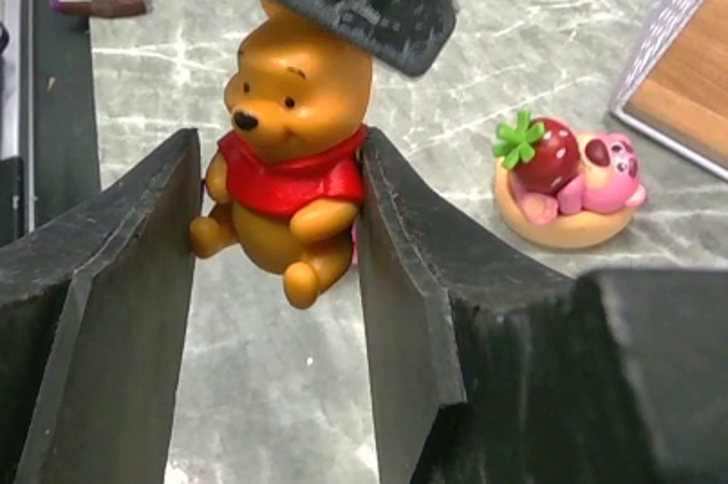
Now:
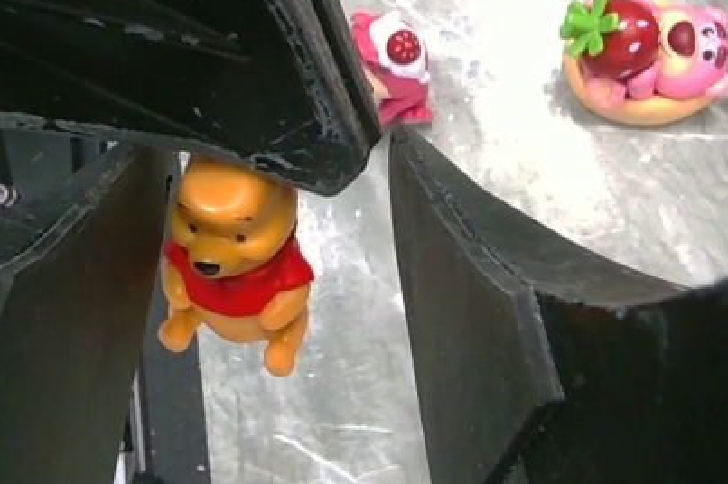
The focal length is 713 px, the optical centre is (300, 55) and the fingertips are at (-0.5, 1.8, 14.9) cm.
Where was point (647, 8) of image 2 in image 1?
[564, 126]
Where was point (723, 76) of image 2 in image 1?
[638, 187]
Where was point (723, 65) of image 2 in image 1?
[636, 177]
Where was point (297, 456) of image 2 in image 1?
out of view
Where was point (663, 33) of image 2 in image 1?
[581, 148]
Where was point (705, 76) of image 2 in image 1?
[623, 187]
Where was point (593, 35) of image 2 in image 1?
[523, 146]
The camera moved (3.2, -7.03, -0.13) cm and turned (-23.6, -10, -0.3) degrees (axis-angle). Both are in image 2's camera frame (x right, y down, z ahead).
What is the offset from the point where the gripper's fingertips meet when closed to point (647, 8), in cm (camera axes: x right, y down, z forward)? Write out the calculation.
Match in image 1: (564, 126)
Lens distortion: small
Corrected for the turn = (564, 126) rotated by (23.6, 10, 0.3) degrees = (736, -181)
Shift in y = -181 - 8 = -189 px
Pixels from centre = -181 - 55 = -236 px
Depth = (focal length × move down - pixels from centre × move ahead) / shift = (713 × (-7.03) - (-236) × (-0.13)) / (-189) = (-5012.39 - 30.68) / (-189) = -5043.07 / (-189) = 26.7 cm
Right of the camera = (x - centre x) × depth / focal length = (647 - 300) × 26.7 / 713 = 13.0 cm
Down from the camera = (y - centre y) × depth / focal length = (8 - 55) × 26.7 / 713 = -1.8 cm
From the fingertips = (right, down, depth) - fingertips = (13.0, -1.8, 26.7) - (-0.5, 1.8, 14.9) = (13.5, -3.6, 11.8) cm
Would the fingertips close on that exact spot? no
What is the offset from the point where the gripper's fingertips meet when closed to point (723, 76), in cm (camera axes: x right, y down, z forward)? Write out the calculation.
Match in image 1: (638, 187)
Lens distortion: small
Corrected for the turn = (638, 187) rotated by (23.6, 10, 0.3) degrees = (811, -111)
Shift in y = -111 - 76 = -187 px
Pixels from centre = -111 - 55 = -166 px
Depth = (focal length × move down - pixels from centre × move ahead) / shift = (713 × (-7.03) - (-166) × (-0.13)) / (-187) = (-5012.39 - 21.58) / (-187) = -5033.97 / (-187) = 26.9 cm
Right of the camera ≈ 16.2 cm
Down from the camera ≈ 0.8 cm
From the fingertips = (right, down, depth) - fingertips = (16.2, 0.8, 26.9) - (-0.5, 1.8, 14.9) = (16.7, -1.0, 12.0) cm
Would the fingertips close on that exact spot? no
